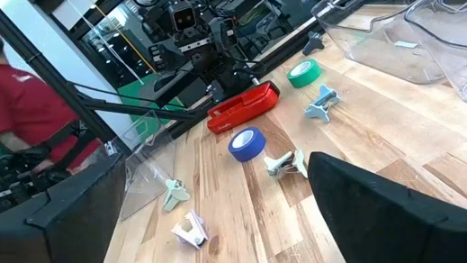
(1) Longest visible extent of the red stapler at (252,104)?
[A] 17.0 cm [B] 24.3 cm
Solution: A
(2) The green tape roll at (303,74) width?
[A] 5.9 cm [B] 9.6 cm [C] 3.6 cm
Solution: A
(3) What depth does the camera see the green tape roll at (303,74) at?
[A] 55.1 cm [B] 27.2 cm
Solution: A
